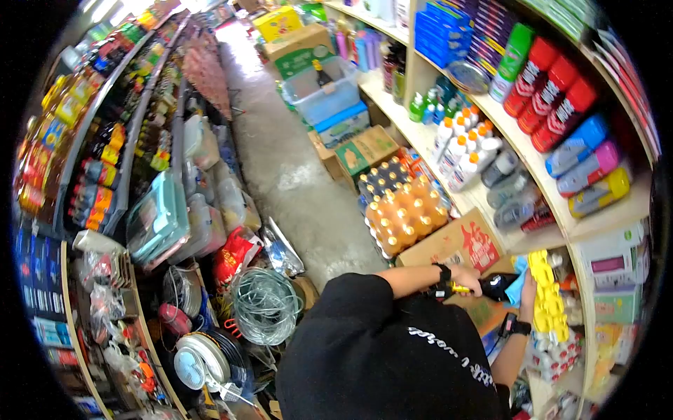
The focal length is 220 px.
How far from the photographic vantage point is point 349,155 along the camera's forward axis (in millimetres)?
1045

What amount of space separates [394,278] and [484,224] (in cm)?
37.0

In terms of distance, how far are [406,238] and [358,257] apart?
71.2 cm

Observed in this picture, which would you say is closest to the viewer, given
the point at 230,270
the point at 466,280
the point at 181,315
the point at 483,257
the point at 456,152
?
the point at 466,280

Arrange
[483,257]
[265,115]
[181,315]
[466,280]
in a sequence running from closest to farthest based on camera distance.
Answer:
1. [466,280]
2. [483,257]
3. [181,315]
4. [265,115]

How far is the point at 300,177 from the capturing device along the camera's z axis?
1595 millimetres

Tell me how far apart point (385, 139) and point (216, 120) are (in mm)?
2161

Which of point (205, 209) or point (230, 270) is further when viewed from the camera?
point (230, 270)

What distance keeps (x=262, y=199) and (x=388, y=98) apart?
1183mm

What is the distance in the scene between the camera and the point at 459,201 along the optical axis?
2.412ft

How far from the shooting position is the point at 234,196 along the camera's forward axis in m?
1.268

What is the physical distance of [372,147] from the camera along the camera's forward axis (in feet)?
3.439

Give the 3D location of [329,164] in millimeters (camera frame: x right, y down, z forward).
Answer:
(-63, -296, 1371)

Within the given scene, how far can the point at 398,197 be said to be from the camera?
77.1cm

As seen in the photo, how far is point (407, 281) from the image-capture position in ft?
1.442

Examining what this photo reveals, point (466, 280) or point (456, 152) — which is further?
point (456, 152)

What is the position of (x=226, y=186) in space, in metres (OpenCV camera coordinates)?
(-0.753, -0.159, 1.296)

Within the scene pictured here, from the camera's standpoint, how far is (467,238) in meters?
0.567

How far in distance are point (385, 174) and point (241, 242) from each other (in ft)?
2.846

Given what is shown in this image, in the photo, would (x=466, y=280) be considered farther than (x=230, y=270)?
No

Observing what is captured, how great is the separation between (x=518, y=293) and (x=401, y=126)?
0.779m

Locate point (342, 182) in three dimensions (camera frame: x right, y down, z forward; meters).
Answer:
(0.022, -0.190, 1.484)

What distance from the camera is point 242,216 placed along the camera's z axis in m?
1.216
